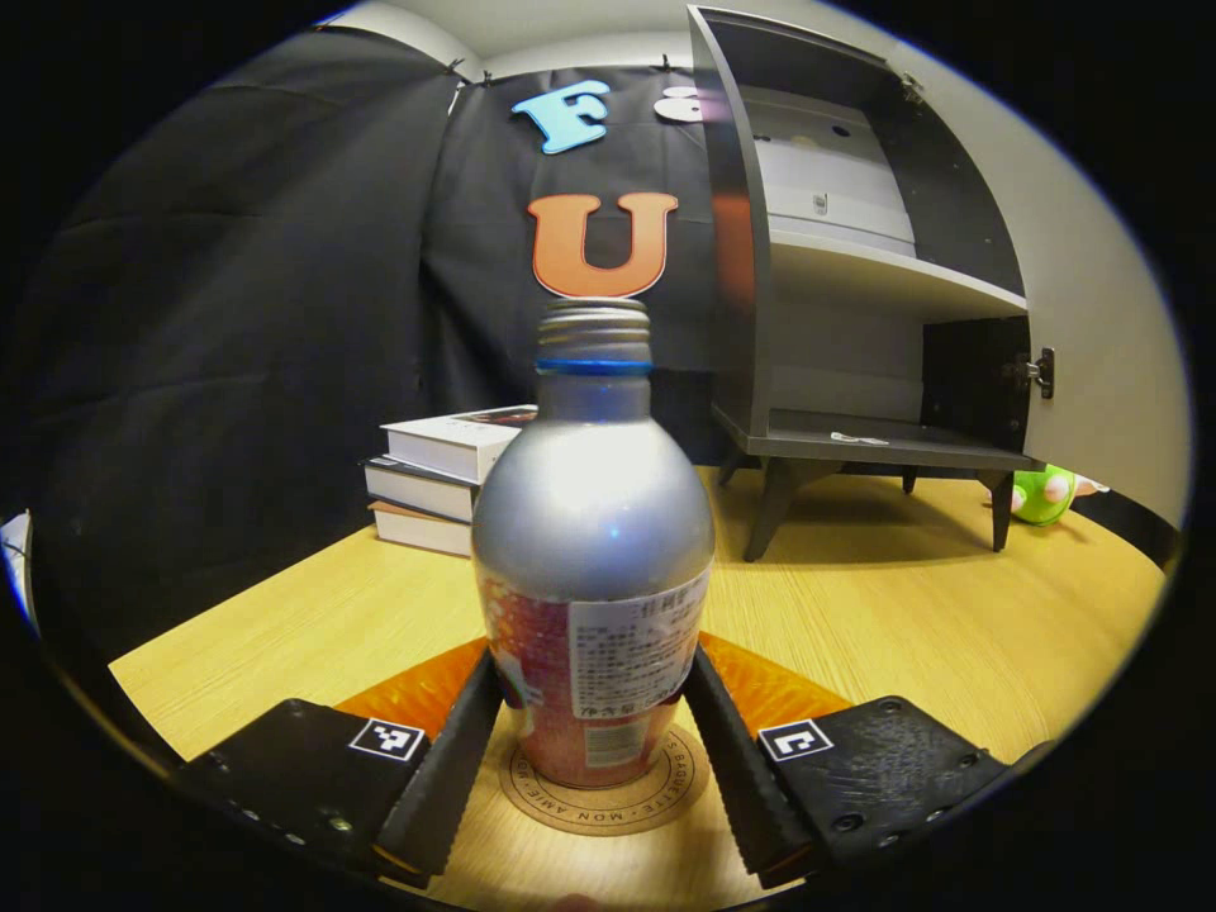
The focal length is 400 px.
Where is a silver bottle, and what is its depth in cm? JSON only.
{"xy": [594, 544], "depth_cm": 7.6}
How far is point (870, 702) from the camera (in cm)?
6.6
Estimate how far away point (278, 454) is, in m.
0.537
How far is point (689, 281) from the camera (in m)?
0.658
